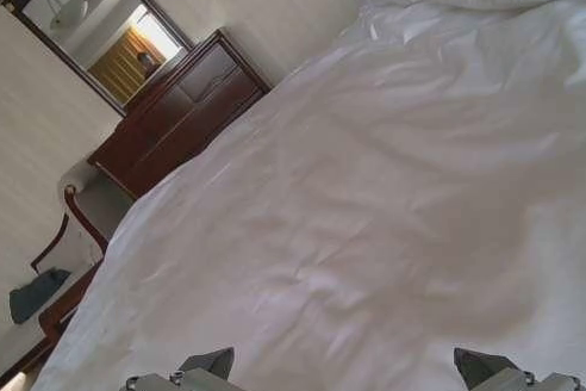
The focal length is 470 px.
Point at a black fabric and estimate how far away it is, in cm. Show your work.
Position in the image: (26, 299)
Edges: (10, 312), (63, 269)
Size in the image = sqrt((63 - 10)^2 + (312 - 269)^2) = 68 px
True size: about 48.0 cm
Depth = focal length * true size / size in the image = 470 * 48.0 / 68 = 331.8 cm
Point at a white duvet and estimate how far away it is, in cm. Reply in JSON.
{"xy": [482, 180], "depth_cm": 36.6}
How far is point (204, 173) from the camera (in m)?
1.13
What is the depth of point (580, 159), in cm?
29.1
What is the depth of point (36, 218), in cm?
350.2
